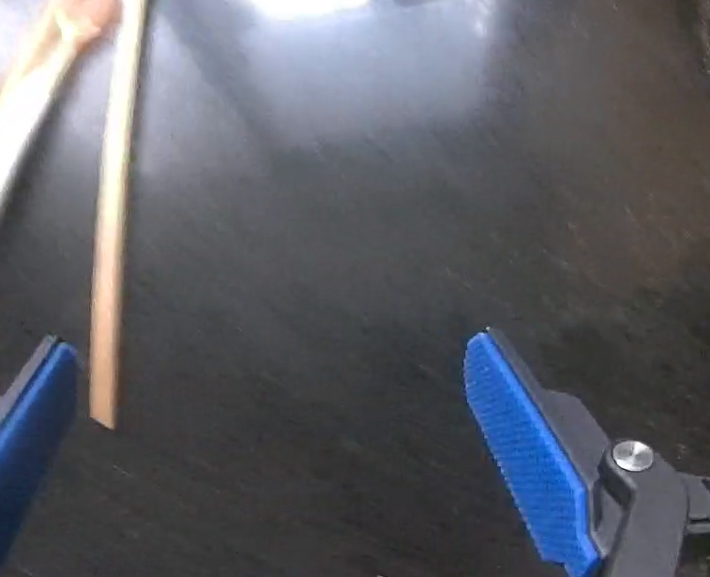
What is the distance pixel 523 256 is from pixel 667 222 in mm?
52

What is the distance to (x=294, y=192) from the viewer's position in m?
0.18

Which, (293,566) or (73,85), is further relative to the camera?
(73,85)

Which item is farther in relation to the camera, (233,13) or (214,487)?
(233,13)

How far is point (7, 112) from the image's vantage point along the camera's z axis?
0.19m

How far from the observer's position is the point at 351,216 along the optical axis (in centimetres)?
17.9

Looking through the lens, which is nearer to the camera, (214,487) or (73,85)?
(214,487)

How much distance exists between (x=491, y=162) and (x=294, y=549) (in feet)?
0.45

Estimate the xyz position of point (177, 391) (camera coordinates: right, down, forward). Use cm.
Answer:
(-5.6, 3.4, 17.8)

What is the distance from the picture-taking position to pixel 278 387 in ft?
0.57

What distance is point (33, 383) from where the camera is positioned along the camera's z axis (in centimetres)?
9.4

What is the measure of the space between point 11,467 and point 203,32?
0.17 meters

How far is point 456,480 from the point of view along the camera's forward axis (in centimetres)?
16.6

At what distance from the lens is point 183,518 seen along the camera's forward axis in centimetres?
17.2

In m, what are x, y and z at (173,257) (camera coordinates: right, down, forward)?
(-0.059, -0.009, 0.183)

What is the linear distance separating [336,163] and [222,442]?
0.10 meters

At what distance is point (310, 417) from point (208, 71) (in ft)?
0.41

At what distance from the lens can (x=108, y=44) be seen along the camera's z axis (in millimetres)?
198

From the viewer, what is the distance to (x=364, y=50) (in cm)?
18.6

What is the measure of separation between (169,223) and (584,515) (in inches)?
6.16

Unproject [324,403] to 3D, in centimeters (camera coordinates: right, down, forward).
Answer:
(-0.8, 3.5, 17.3)
